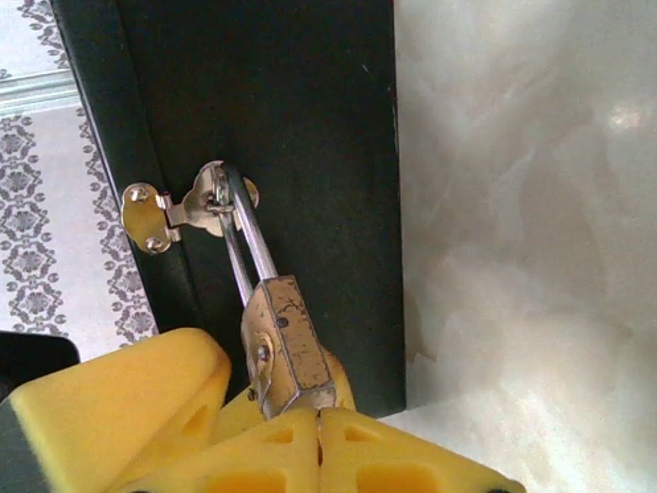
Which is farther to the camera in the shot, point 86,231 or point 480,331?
point 86,231

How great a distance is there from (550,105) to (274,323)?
2.54 inches

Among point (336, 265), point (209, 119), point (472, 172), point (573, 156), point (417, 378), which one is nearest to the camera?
point (573, 156)

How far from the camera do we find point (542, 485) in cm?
12.0

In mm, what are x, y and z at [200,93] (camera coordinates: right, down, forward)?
(-34, -41, 138)

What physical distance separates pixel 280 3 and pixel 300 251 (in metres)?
0.074

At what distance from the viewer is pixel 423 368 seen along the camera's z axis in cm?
18.6

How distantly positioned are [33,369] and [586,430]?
6.69 inches

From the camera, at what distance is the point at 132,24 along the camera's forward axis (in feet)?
0.411

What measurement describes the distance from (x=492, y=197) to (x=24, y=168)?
31.34 inches

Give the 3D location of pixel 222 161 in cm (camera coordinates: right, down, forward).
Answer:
(-3.0, -2.4, 14.6)

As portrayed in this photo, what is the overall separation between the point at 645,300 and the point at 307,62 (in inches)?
4.02

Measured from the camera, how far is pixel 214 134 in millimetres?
144

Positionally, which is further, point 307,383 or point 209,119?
point 209,119

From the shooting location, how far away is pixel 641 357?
8.1 cm

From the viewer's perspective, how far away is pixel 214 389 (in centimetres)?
10.6

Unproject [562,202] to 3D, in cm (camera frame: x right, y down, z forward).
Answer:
(4.1, -0.8, 9.1)

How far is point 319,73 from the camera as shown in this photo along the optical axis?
0.475ft

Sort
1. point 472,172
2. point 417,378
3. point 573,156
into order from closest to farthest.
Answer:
1. point 573,156
2. point 472,172
3. point 417,378

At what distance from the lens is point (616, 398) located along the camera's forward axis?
0.089 metres

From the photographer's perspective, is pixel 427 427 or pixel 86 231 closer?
pixel 427 427

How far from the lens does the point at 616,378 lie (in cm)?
8.7

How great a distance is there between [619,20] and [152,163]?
114 mm
